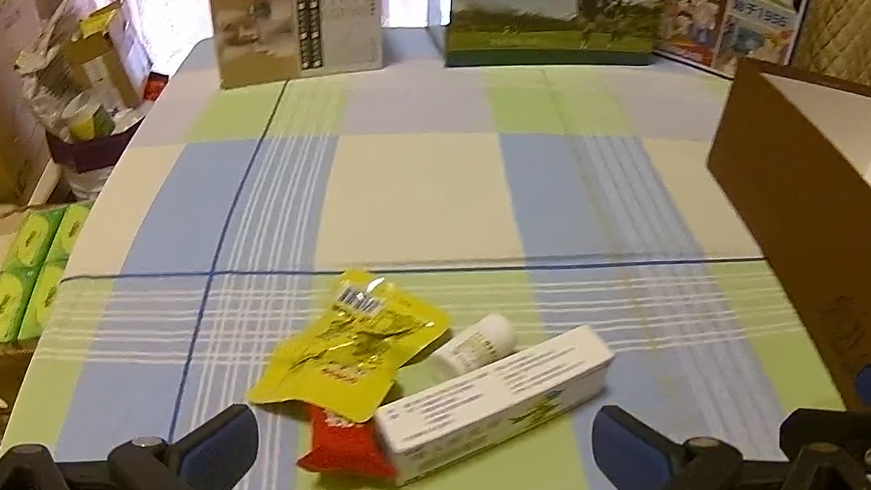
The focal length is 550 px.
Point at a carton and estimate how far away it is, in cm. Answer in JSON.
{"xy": [295, 9], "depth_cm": 49.7}
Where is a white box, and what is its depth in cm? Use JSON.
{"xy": [496, 402], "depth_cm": 24.8}
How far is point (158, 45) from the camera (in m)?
1.364
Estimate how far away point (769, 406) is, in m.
0.286
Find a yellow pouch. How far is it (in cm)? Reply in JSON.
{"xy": [340, 366], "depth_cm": 28.0}
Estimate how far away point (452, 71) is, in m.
0.575
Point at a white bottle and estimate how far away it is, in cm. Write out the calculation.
Position in the image: (484, 342)
Edges: (432, 368), (512, 327)
Span in the image = √((512 − 432)² + (368 − 327)²) = 90 px
Real span ≈ 5.0 cm
Distance from the camera = focal length × real span / span in the image = 550 × 5.0 / 90 = 30.6 cm
